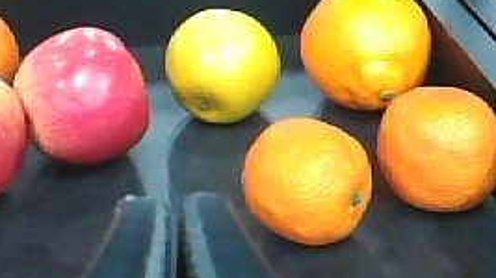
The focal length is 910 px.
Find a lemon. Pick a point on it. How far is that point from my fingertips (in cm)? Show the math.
Where the fingertips would meet: pixel (172, 269), depth ~ 12.0 cm
Lemon: pixel (221, 54), depth ~ 65.7 cm
Ahead = object depth - fingertip depth = 65.7 - 12.0 = 53.7 cm
Right of the fingertips ~ 3.6 cm
Down from the fingertips ~ -2.1 cm
Straight-line distance = sqrt(ahead**2 + right**2 + down**2) = sqrt(53.7**2 + 3.6**2 + (-2.1)**2) = 53.9 cm
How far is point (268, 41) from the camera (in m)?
0.680
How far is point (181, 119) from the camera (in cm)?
70.7
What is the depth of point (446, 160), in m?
0.543
